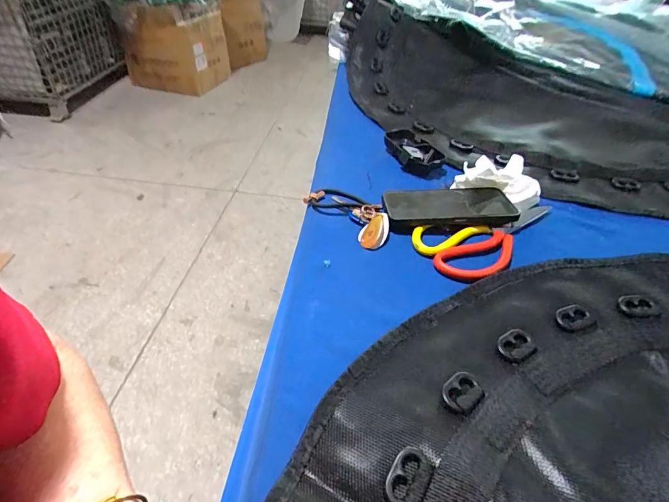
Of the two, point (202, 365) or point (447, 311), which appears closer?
point (447, 311)

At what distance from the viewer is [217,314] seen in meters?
1.326

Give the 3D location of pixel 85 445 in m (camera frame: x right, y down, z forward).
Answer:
(-0.186, 0.145, 0.292)

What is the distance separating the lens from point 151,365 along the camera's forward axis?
1.168 metres

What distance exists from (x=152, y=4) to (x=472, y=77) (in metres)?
2.163

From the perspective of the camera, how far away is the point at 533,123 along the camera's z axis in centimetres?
78.2

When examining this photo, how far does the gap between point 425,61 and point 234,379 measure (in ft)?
3.451

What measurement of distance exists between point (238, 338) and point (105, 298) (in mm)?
511

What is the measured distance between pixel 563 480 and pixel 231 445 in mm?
905

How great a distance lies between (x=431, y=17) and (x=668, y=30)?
2.096 feet

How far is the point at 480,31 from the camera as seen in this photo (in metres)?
0.971

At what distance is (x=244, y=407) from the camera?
107.9 cm

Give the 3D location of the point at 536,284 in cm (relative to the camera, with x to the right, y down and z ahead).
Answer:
(22.1, 3.7, 42.9)

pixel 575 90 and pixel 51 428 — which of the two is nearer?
pixel 51 428

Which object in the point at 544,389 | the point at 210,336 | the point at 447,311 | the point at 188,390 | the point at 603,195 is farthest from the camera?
the point at 210,336

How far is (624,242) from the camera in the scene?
52.4cm

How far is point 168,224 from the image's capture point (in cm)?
170.7

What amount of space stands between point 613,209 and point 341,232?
0.393m

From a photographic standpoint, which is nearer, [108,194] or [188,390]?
[188,390]

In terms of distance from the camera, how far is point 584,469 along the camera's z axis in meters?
0.285

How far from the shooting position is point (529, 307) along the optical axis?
1.330 ft

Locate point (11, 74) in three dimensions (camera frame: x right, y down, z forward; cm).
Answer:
(-177.4, -96.7, 215.1)

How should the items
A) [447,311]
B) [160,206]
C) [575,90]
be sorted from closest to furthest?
[447,311] → [575,90] → [160,206]
